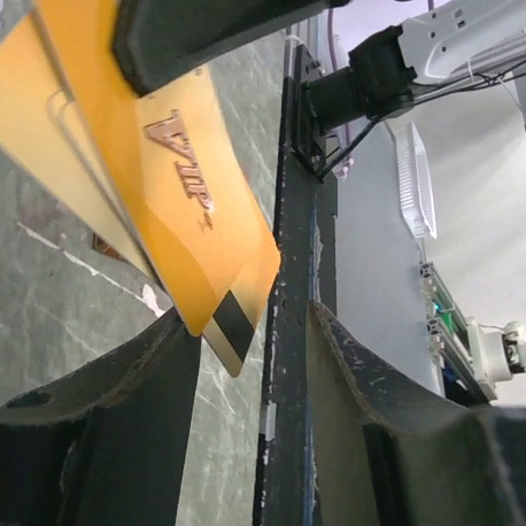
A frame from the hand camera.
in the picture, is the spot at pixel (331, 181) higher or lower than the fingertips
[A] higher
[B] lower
A
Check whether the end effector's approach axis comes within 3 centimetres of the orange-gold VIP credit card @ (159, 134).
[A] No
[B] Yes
A
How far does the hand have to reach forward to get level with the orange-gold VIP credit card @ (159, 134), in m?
0.016 metres
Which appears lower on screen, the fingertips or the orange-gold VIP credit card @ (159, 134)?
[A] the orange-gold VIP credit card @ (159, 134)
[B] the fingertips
B
